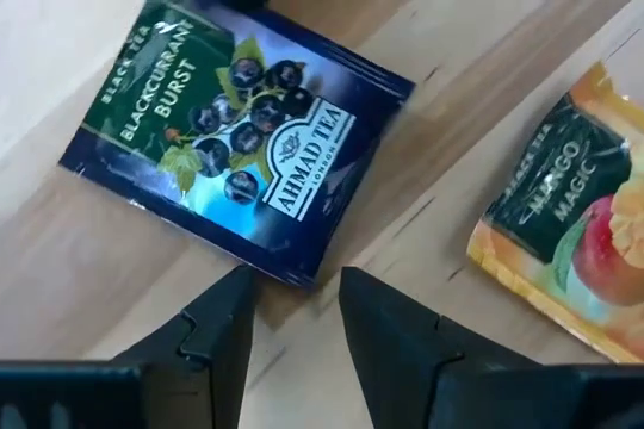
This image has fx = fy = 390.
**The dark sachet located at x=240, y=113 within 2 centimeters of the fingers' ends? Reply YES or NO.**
NO

